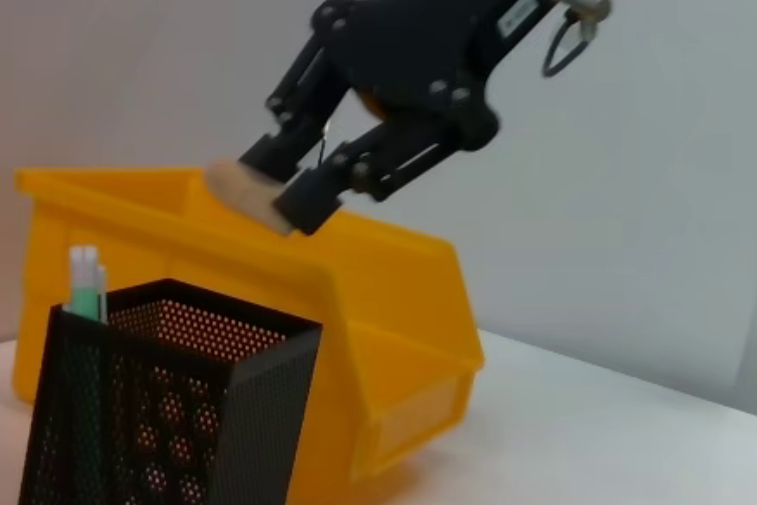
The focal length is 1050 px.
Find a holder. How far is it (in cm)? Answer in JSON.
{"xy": [158, 453], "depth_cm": 35.8}
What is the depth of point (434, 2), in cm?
39.3
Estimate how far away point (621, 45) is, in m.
0.870
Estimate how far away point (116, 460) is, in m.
0.362
